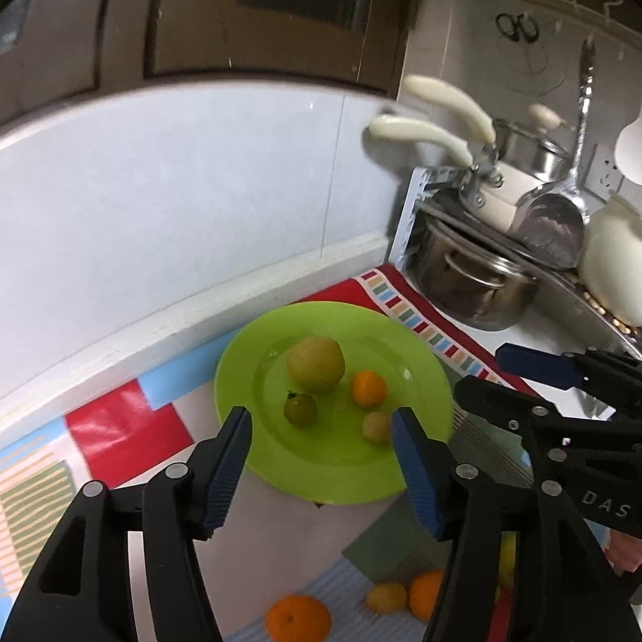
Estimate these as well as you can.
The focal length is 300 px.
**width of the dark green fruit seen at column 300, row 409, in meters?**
0.027 m.

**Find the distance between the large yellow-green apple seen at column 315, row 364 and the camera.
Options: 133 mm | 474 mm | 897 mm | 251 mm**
251 mm

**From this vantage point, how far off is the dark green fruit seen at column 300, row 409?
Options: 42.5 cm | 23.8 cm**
23.8 cm

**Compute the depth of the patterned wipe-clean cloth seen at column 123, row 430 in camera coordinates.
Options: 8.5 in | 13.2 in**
8.5 in

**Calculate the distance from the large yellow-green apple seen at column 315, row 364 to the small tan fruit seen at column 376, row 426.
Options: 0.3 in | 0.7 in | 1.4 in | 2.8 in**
2.8 in

